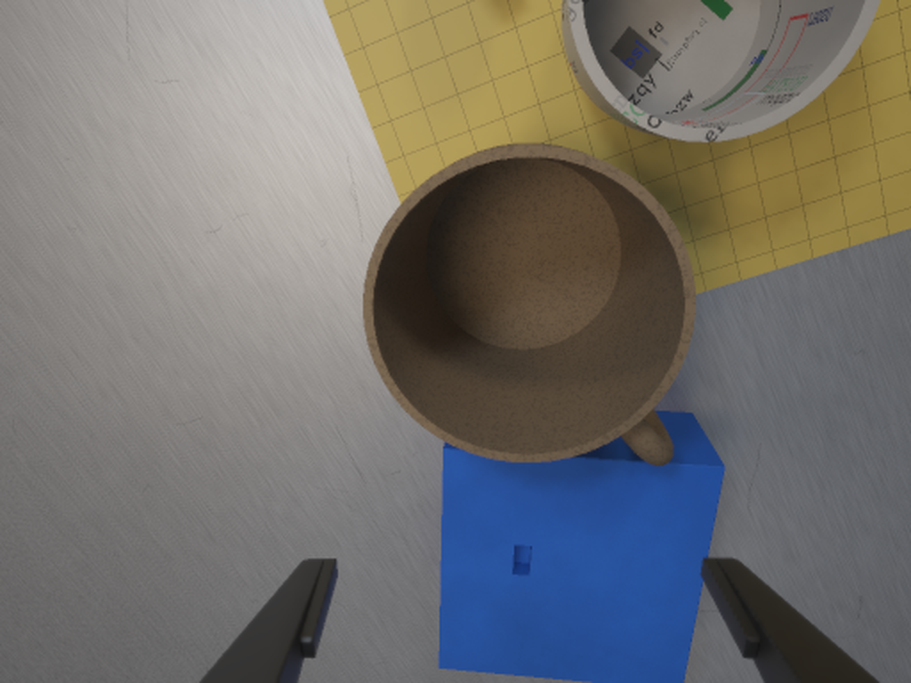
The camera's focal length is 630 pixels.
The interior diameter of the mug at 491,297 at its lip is 9 centimetres.
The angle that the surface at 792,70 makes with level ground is 88 deg.
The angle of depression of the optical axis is 70 deg.
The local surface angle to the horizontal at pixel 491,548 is 0 deg.
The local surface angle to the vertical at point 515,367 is 6 deg.
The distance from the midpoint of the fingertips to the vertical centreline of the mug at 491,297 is 3 centimetres.
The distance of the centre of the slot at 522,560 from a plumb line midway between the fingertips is 9 centimetres.
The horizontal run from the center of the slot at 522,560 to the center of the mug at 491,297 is 12 centimetres.
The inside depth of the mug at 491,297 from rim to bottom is 9 centimetres.
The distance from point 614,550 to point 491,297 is 12 centimetres.
